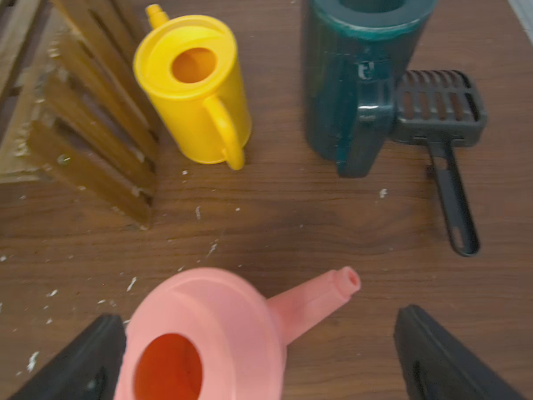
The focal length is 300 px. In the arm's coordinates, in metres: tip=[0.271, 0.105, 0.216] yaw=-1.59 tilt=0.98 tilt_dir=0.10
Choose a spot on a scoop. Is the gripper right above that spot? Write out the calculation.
Scoop: pixel (436, 130)
Where the gripper would land: (274, 329)
Offset right in the image ≈ 0.159 m
Offset up in the image ≈ 0.169 m
Image right, in the arm's axes = (cos(yaw), sin(yaw)) = (cos(-1.59), sin(-1.59)) = (-0.019, -1.000)
Image up, in the arm's axes = (-sin(yaw), cos(yaw)) = (1.000, -0.019)
Move = offset right * image right + offset up * image up = 0.159 * (-0.019, -1.000) + 0.169 * (1.000, -0.019) = (0.166, -0.162) m
Goal = tip + move = (0.271, 0.105) + (0.166, -0.162) = (0.437, -0.057) m
Distance to move = sqrt(0.166^2 + (-0.162)^2) = 0.232 m
Lined up (within 0.02 m)? 0.232 >= 0.02, so no
